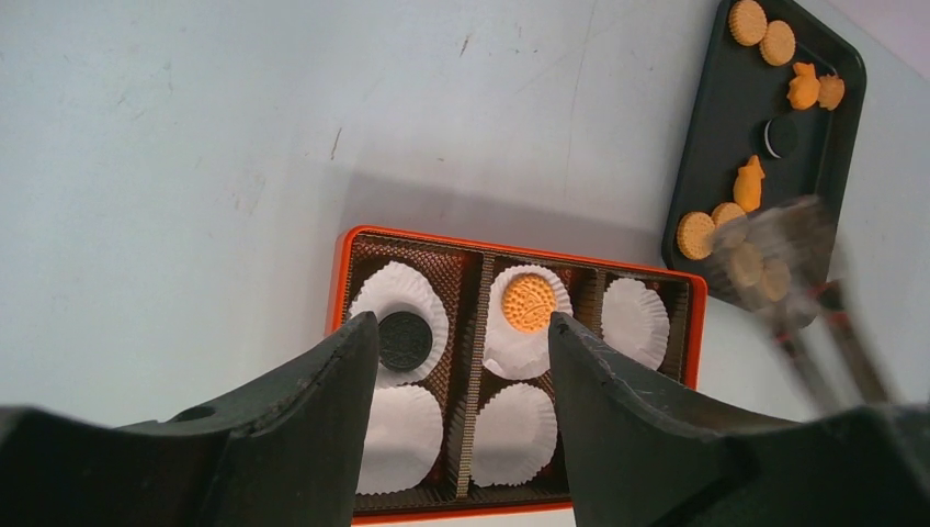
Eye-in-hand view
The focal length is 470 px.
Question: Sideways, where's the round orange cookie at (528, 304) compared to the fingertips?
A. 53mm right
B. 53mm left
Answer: A.

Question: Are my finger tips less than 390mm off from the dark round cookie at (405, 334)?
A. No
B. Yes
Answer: B.

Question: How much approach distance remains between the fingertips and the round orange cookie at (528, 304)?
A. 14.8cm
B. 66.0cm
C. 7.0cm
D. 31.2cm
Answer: A.

